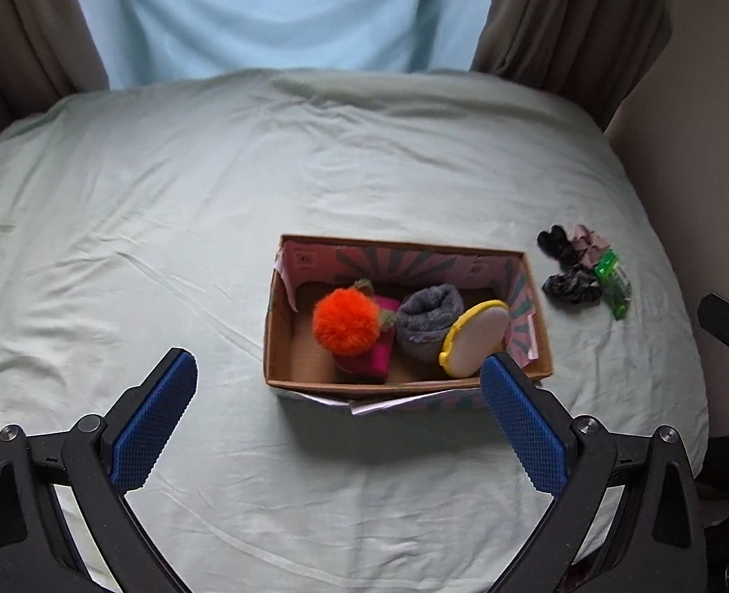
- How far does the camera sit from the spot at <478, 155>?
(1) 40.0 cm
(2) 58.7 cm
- 2
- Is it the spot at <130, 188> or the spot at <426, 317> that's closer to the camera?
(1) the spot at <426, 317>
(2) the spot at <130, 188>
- 1
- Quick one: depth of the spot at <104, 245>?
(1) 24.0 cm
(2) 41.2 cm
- 2
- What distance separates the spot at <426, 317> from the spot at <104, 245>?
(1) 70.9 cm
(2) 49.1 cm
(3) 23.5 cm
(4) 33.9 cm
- 2
